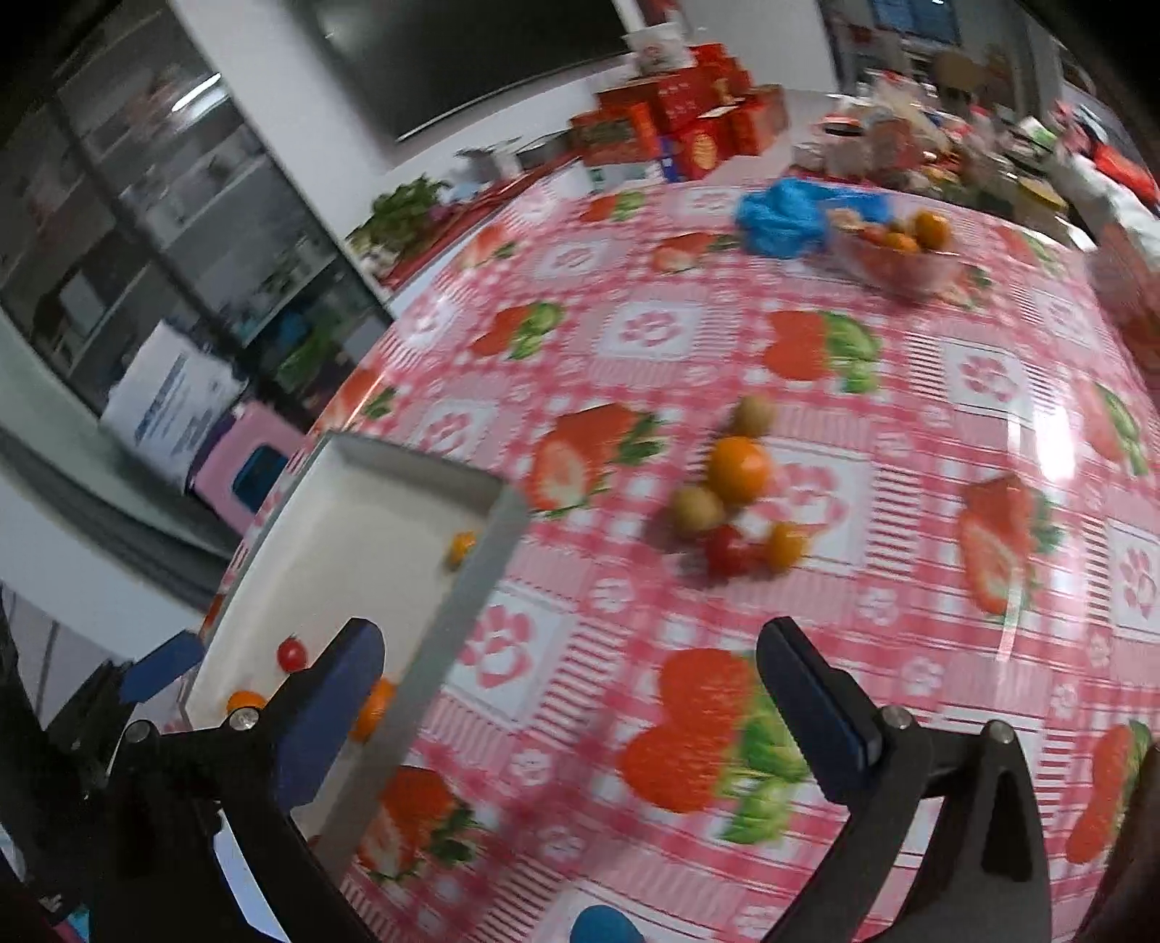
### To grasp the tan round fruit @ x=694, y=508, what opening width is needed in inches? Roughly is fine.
1 inch

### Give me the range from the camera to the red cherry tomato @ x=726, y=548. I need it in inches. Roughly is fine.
8 inches

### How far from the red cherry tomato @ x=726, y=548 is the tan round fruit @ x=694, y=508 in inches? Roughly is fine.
1 inch

